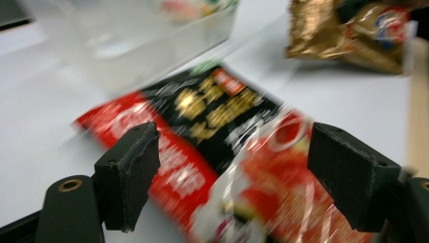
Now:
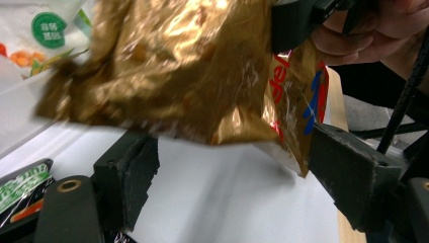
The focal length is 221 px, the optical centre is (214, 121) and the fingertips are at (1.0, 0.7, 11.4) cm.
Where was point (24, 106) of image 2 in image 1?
[193, 39]
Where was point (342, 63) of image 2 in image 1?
[415, 7]
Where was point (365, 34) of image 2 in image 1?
out of view
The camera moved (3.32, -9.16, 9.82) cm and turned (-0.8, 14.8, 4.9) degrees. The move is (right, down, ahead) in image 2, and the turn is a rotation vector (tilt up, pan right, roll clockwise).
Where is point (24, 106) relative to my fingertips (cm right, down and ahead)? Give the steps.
In image 1: (193, 39)
Lens distortion: small
Corrected for the turn = (193, 39) rotated by (0.8, -14.8, -4.9) degrees = (125, 35)
Parallax in x = 125 − 24 = 101 px
Pixels from centre = 125 − 214 = -89 px
Depth = (focal length × move right − pixels from centre × move ahead) / parallax = (221 × 3.32 − (-89) × 9.82) / 101 = (733.72 − (-873.98)) / 101 = 1607.7 / 101 = 15.9 cm
Right of the camera ≈ -13.9 cm
Down from the camera ≈ -1.1 cm
Offset = (right, down, depth) − fingertips = (-13.9, -1.1, 15.9) − (1.0, 0.7, 11.4) = (-14.9, -1.8, 4.5) cm
If I closed now, would that point be between the fingertips? no
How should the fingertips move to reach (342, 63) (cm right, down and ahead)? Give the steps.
In image 1: (415, 7)
Lens distortion: small
Corrected for the turn = (415, 7) rotated by (0.8, -14.8, -4.9) degrees = (322, 10)
Parallax in y = 10 − 63 = -53 px
Pixels from centre = 10 − 121 = -111 px
Depth = (focal length × move down − pixels from centre × move ahead) / parallax = (221 × (-9.16) − (-111) × 9.82) / (-53) = (-2024.36 − (-1090.02)) / (-53) = -934.34 / (-53) = 17.6 cm
Right of the camera ≈ 10.4 cm
Down from the camera ≈ -4.7 cm
Offset = (right, down, depth) − fingertips = (10.4, -4.7, 17.6) − (1.0, 0.7, 11.4) = (9.4, -5.4, 6.2) cm
If I closed now, would that point be between the fingertips? no
